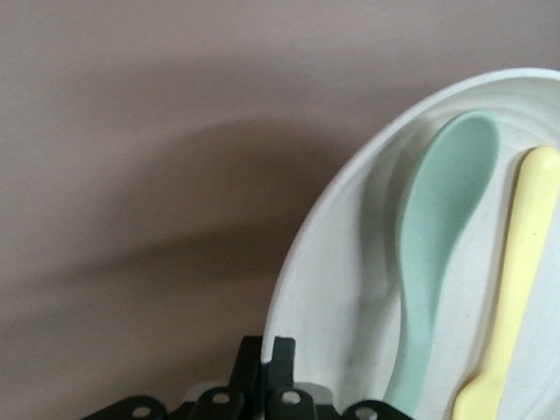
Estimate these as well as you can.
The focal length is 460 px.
<question>Find the depth of the pale yellow fork near (519, 275).</question>
<answer>7.1 inches</answer>
<question>Point (102, 112) is how far from the camera?</question>
<answer>8.4 inches</answer>
<question>Please report the distance between the lens and point (319, 190).</question>
<answer>10.4 inches</answer>
<question>How far is it from the grey-green spoon near (439, 227) over to the pale yellow fork near (519, 275)?</question>
<answer>2.1 inches</answer>
<question>quick q: the grey-green spoon near (439, 227) under 10 inches from the cam?</question>
<answer>Yes</answer>
<question>What distance separates point (102, 112) from point (453, 234)?</question>
<answer>6.4 inches</answer>
<question>Relative to the camera, is point (45, 228) farther off than point (453, 234)?</question>
<answer>Yes</answer>
<question>Taking 5 inches as the threshold, is point (153, 62) beyond it from the camera?</question>
<answer>Yes</answer>
